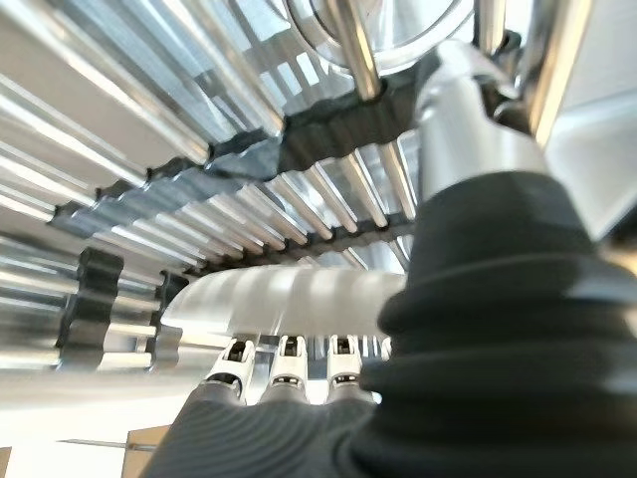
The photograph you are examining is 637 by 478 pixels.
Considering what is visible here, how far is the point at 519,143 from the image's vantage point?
2.55 inches

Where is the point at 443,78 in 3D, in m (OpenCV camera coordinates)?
(0.034, -0.043, 0.080)

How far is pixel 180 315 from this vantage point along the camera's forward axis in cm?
14.9

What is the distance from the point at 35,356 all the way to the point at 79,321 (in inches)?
0.86

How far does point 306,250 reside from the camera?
7.28 inches

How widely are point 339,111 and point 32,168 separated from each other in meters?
0.13

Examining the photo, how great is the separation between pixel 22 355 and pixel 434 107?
0.19m

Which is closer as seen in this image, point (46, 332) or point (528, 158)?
point (528, 158)

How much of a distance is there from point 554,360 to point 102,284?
19.7 centimetres

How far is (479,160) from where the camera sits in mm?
64

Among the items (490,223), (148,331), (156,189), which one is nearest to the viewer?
(490,223)

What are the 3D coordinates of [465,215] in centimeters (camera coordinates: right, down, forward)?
(3.0, -0.5, 5.9)

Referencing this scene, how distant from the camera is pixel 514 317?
4.5 centimetres

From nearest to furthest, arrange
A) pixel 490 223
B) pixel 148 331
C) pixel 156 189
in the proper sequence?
pixel 490 223 < pixel 156 189 < pixel 148 331

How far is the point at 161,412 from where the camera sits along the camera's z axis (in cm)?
20.9

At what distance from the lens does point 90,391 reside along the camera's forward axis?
0.559 ft

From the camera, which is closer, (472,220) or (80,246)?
(472,220)

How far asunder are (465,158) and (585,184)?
219 mm

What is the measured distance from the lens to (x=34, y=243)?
160 mm

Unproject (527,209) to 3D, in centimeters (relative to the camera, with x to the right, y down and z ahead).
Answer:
(3.8, -0.6, 5.5)

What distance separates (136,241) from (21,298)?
5.7 centimetres

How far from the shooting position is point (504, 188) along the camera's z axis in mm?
59

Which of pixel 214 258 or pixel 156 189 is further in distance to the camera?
pixel 214 258
